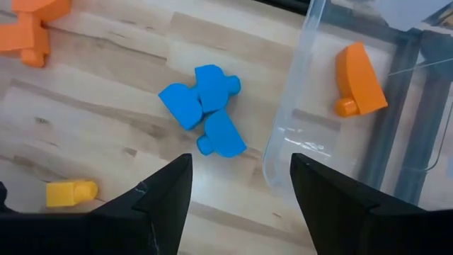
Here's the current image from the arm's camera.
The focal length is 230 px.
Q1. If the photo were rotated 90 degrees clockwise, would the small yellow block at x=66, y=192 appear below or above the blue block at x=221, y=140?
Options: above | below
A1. above

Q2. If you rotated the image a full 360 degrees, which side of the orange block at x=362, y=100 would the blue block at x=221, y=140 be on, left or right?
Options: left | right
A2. left

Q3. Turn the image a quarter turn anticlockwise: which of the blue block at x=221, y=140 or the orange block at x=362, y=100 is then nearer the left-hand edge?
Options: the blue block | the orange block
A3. the orange block

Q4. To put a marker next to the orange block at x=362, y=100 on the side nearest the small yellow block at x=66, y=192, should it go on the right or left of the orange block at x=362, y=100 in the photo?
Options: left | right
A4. left

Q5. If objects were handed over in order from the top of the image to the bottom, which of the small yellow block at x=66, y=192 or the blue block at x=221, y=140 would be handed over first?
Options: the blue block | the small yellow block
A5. the blue block

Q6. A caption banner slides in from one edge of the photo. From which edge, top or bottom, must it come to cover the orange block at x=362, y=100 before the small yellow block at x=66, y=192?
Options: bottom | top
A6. top

